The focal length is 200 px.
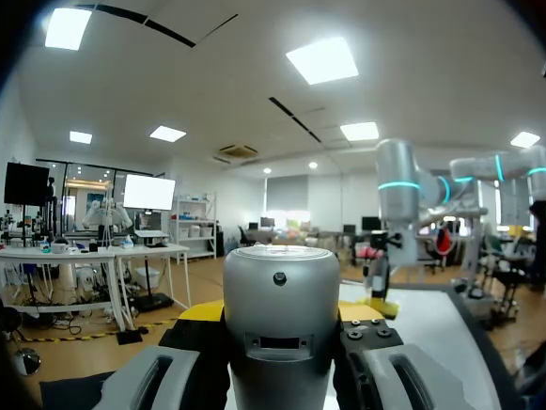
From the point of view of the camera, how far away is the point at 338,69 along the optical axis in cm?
163.7

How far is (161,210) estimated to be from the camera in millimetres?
2042

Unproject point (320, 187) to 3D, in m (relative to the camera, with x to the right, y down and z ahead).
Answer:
(1.313, -0.486, 5.367)

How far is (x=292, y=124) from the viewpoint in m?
3.159

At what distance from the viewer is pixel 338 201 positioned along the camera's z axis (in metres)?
5.119

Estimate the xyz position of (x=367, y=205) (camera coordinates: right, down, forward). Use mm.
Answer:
(2454, -10, 4762)

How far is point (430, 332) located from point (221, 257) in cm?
523.0

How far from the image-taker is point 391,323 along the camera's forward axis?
1.344 ft

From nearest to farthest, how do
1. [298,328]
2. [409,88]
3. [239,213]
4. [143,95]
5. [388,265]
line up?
[298,328] → [388,265] → [409,88] → [143,95] → [239,213]

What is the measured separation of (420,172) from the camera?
38.3 centimetres

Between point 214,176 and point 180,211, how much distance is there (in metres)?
1.398

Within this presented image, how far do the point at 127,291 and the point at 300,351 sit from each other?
9.397ft

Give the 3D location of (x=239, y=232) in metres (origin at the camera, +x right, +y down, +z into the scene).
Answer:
(-1.022, 0.828, 5.909)

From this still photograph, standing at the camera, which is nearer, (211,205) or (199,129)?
(199,129)

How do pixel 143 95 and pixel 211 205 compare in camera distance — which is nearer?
pixel 143 95

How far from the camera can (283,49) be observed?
1520 millimetres

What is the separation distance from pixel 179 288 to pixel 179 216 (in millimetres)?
2092

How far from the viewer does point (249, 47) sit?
1.488 metres

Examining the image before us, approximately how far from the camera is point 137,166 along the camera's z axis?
4646mm

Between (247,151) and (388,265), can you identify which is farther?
(247,151)

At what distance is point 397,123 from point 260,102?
2.205 m

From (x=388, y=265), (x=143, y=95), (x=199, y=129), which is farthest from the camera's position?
(x=199, y=129)

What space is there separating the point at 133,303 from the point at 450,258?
598.4cm
